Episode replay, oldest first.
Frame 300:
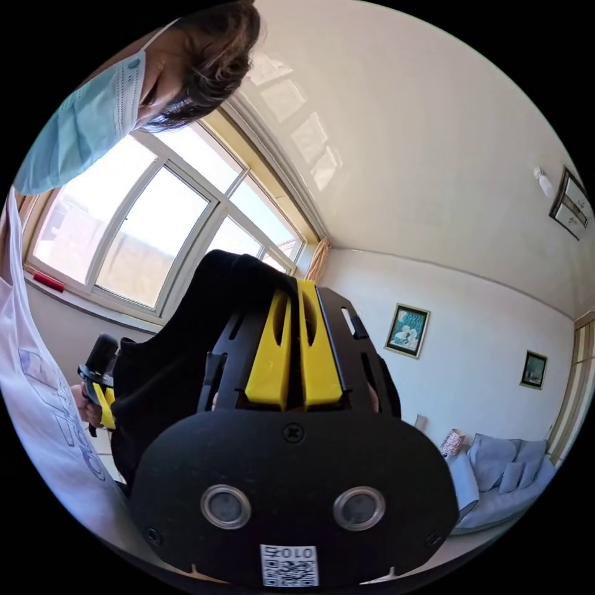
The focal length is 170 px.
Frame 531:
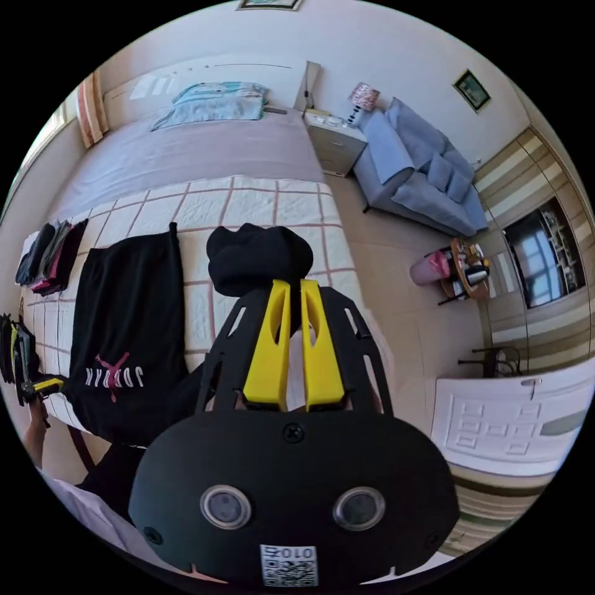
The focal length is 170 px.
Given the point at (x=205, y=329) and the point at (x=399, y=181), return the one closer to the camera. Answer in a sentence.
Weighing the point at (x=205, y=329) against the point at (x=399, y=181) for camera distance, the nearer is the point at (x=205, y=329).
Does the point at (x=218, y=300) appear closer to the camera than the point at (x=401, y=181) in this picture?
yes
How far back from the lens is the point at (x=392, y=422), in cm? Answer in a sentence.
From the look of it, the point at (x=392, y=422) is 5 centimeters from the camera.
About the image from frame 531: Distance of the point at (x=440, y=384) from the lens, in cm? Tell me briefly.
The point at (x=440, y=384) sits 123 centimeters from the camera.
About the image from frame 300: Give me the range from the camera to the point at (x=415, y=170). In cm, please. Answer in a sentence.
Measured from the camera, the point at (x=415, y=170) is 108 centimeters away.
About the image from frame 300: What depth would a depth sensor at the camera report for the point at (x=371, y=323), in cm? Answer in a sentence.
Relative to the camera, the point at (x=371, y=323) sits at a depth of 227 centimeters.
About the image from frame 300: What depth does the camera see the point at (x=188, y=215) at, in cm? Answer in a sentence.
The distance from the camera to the point at (x=188, y=215) comes out to 123 centimeters.
